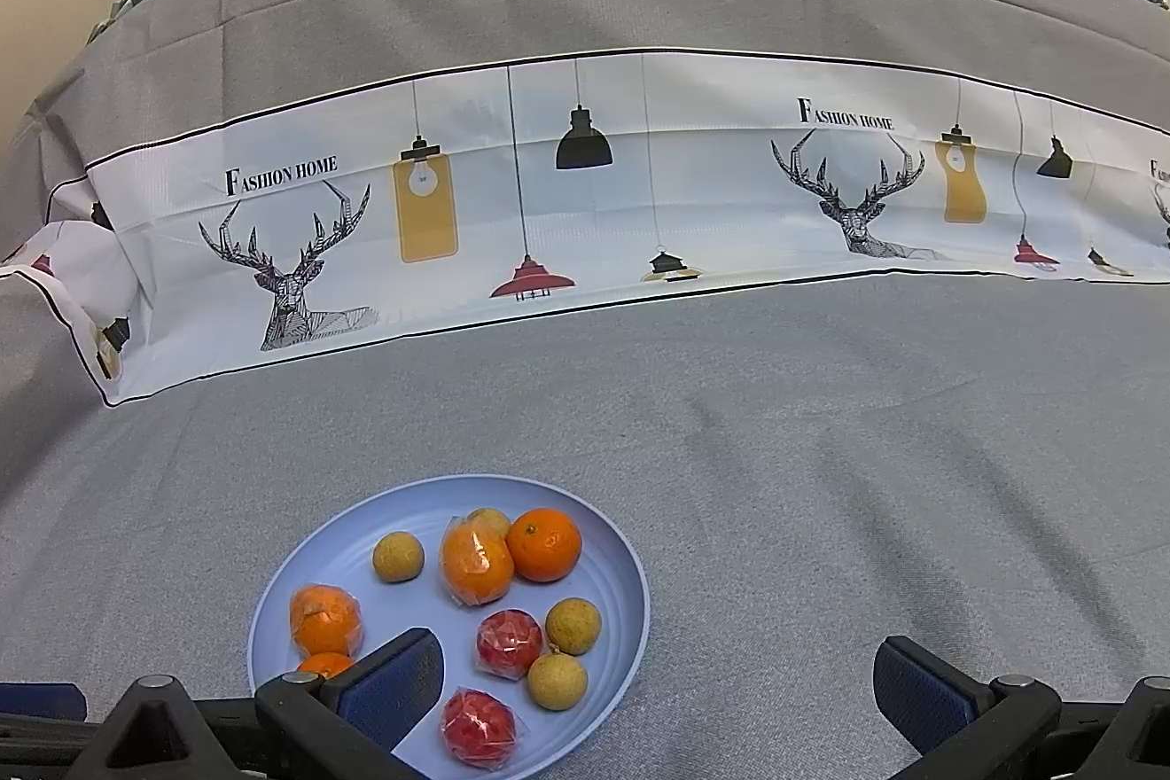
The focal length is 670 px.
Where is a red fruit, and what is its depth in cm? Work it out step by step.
Location: (510, 637)
Edge pixels: (510, 610), (510, 678)
Size in pixels = 678 - 610 = 68 px
Real size: about 3.1 cm
Distance from the camera = focal length * real size / size in pixels = 670 * 3.1 / 68 = 30.5 cm
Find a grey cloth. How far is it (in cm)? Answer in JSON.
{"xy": [1091, 489], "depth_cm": 37.5}
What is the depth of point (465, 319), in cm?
57.7
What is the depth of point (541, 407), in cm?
46.3
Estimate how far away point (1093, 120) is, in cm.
67.6
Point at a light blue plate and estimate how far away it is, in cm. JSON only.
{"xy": [609, 577], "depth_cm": 32.8}
